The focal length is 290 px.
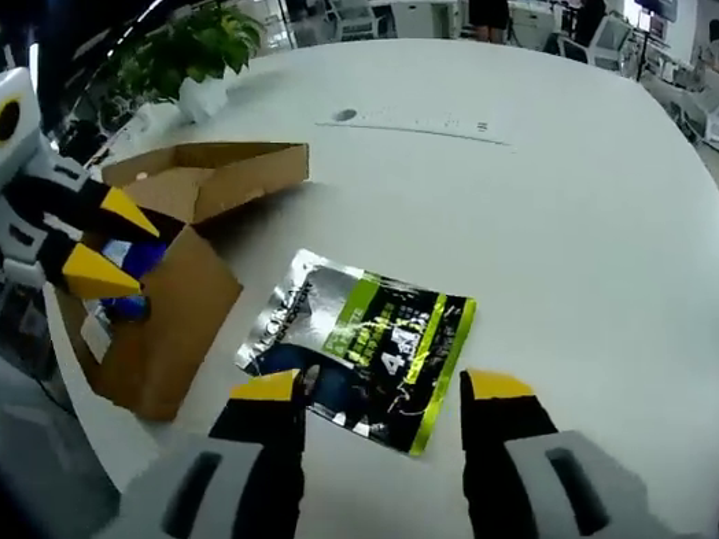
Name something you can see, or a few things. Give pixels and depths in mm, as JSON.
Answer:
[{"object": "white round table", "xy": [586, 225], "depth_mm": 216}, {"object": "brown cardboard shoe box", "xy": [181, 307], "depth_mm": 195}, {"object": "potted plant", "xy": [202, 54], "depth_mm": 436}]

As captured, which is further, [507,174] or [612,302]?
[507,174]

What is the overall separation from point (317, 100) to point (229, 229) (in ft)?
1.07

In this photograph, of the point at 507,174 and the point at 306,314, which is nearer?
the point at 306,314

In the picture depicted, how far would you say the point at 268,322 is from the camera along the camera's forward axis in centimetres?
23.1

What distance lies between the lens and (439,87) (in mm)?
427

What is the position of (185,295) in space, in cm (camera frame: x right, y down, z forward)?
(-13.6, 2.3, 19.7)

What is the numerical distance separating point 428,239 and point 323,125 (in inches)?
11.15

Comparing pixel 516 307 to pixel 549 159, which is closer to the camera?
pixel 516 307

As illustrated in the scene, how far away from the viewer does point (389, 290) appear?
0.23m

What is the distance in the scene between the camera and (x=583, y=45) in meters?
1.14

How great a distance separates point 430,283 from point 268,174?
171 millimetres

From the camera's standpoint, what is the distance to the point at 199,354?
0.721 ft

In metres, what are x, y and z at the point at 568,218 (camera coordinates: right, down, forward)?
(0.204, -0.046, 0.226)

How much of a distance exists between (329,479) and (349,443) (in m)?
0.03

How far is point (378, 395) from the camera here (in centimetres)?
18.3

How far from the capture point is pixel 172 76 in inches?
16.21

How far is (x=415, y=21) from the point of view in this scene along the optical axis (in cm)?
202.6
